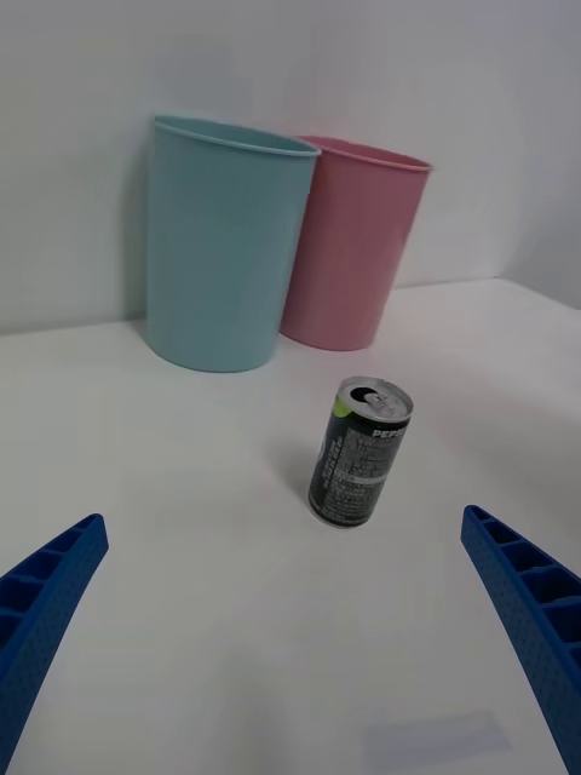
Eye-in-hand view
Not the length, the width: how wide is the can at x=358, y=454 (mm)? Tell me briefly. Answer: About 51 millimetres, judging by the image.
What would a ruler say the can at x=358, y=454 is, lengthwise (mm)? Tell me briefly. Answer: That's around 111 millimetres.
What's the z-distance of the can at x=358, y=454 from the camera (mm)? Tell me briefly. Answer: It's about 318 millimetres away.
